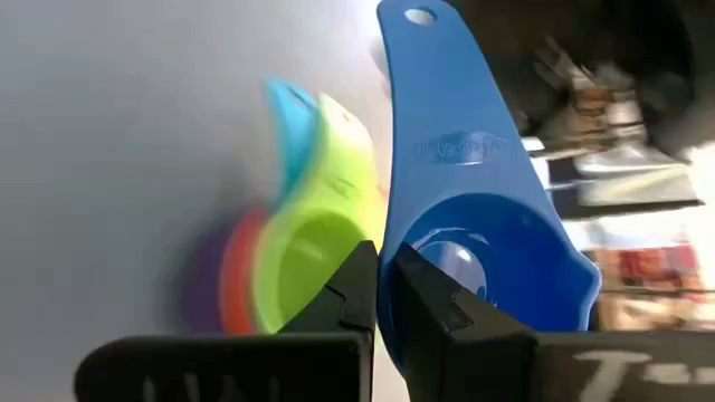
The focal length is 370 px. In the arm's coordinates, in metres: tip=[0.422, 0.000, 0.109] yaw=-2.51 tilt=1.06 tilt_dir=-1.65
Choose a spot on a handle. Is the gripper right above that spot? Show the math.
Handle: at (419, 45)
Where the gripper would land: (272, 282)
Offset right in the image ~ 0.006 m
Offset up in the image ~ 0.080 m
Image right, in the arm's axes = (cos(yaw), sin(yaw)) = (cos(-2.51), sin(-2.51)) = (-0.807, -0.590)
Image up, in the arm's axes = (-sin(yaw), cos(yaw)) = (0.590, -0.807)
Move = offset right * image right + offset up * image up = 0.006 * (-0.807, -0.590) + 0.080 * (0.590, -0.807) = (0.042, -0.068) m
Target = tip + move = (0.422, 0.000) + (0.042, -0.068) = (0.464, -0.068) m
Length of the move = sqrt(0.042**2 + (-0.068)**2) = 0.080 m
Lined up (within 0.02 m)? 0.080 >= 0.02, so no
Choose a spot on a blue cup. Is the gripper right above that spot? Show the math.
Blue cup: at (480, 246)
Where the gripper would land: (272, 282)
Offset right in the image ~ 0.026 m
Offset up in the image ~ 0.007 m
Image right, in the arm's axes = (cos(yaw), sin(yaw)) = (cos(-2.51), sin(-2.51)) = (-0.807, -0.590)
Image up, in the arm's axes = (-sin(yaw), cos(yaw)) = (0.590, -0.807)
Move = offset right * image right + offset up * image up = 0.026 * (-0.807, -0.590) + 0.007 * (0.590, -0.807) = (-0.017, -0.021) m
Target = tip + move = (0.422, 0.000) + (-0.017, -0.021) = (0.405, -0.021) m
Length of the move = sqrt((-0.017)**2 + (-0.021)**2) = 0.027 m
Lined up (within 0.02 m)? 0.027 >= 0.02, so no
